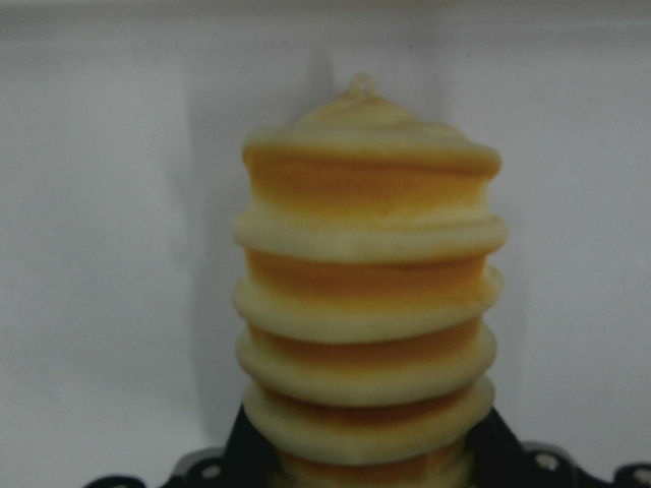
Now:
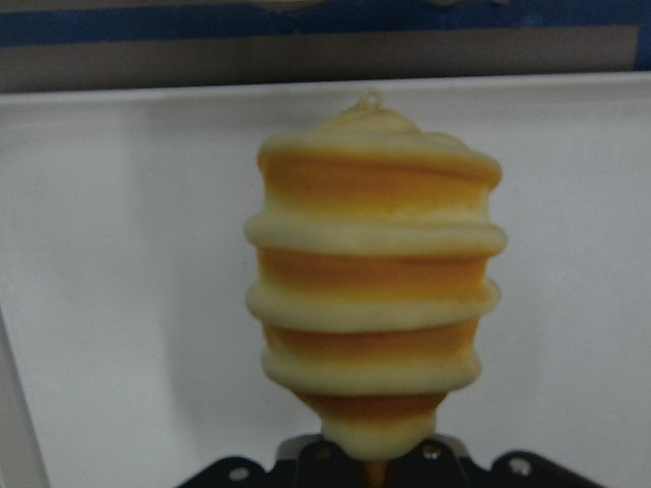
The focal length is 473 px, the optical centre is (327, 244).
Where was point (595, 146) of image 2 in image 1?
out of view
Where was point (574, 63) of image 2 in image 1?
out of view
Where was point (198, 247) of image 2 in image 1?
[178, 223]
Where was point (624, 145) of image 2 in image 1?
out of view
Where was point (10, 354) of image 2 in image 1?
out of view
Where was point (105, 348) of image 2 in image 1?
[60, 355]
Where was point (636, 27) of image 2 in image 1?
out of view
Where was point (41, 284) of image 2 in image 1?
out of view
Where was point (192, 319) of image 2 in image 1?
[172, 318]
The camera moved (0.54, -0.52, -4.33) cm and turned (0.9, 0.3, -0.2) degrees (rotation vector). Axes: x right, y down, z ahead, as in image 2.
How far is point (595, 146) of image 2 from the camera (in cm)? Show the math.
Match in image 1: out of view, so can't triangulate
Estimated depth ~ 17.0 cm
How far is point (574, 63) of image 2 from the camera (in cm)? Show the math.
Match in image 1: out of view, so can't triangulate
Estimated depth ~ 16.3 cm
